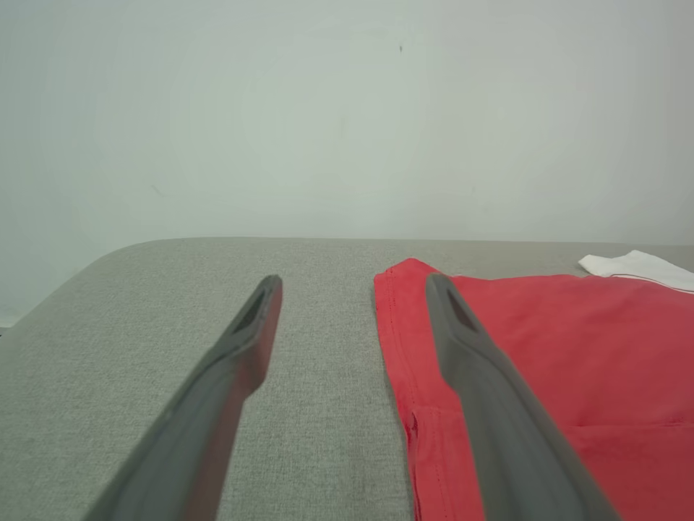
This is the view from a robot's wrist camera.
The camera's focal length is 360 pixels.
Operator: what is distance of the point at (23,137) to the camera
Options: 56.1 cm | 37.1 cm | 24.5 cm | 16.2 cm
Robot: 56.1 cm
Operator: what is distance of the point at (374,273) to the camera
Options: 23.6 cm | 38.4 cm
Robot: 38.4 cm
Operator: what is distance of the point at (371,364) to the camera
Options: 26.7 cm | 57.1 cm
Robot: 26.7 cm
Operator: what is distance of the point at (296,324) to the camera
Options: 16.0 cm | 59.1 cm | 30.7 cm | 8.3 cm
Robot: 30.7 cm
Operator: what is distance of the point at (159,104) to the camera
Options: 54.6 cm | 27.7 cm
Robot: 54.6 cm
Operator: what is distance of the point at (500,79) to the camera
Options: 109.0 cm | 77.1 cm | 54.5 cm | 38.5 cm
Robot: 54.5 cm
